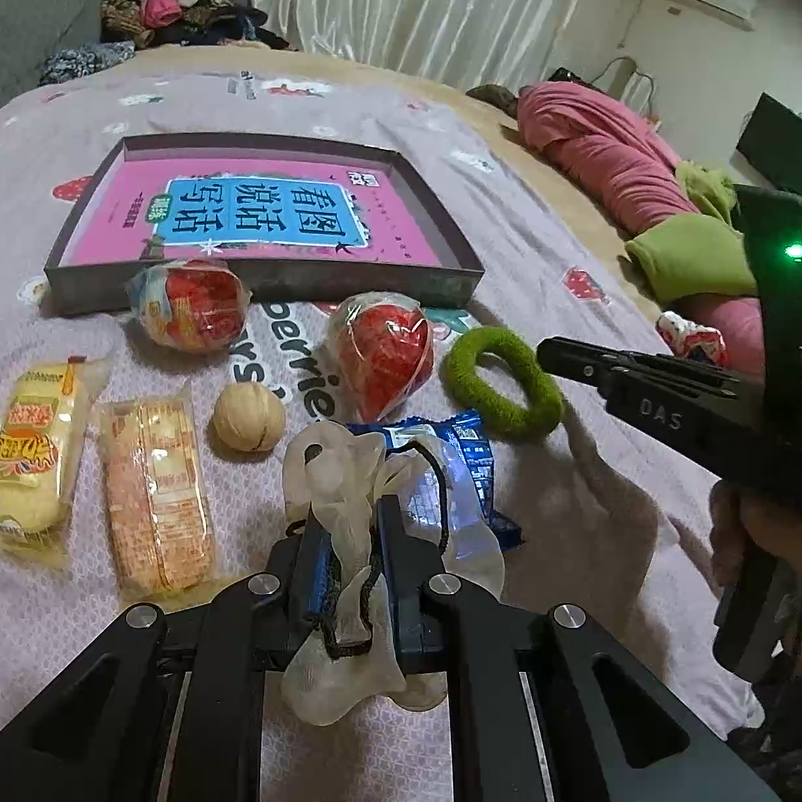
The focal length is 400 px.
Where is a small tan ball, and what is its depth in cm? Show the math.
Pixel: (247, 412)
Endpoints: (213, 416), (285, 416)
Apparent size = 285 - 213 = 72 px
True size ~ 3.2 cm
Distance from the camera = focal length * true size / apparent size = 400 * 3.2 / 72 = 17.8 cm
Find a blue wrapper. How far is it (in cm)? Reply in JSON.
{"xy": [464, 430], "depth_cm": 18.8}
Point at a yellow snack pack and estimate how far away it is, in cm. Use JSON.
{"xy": [38, 451], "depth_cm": 12.3}
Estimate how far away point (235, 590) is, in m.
0.08
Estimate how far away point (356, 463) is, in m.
0.12
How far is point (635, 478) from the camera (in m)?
0.22
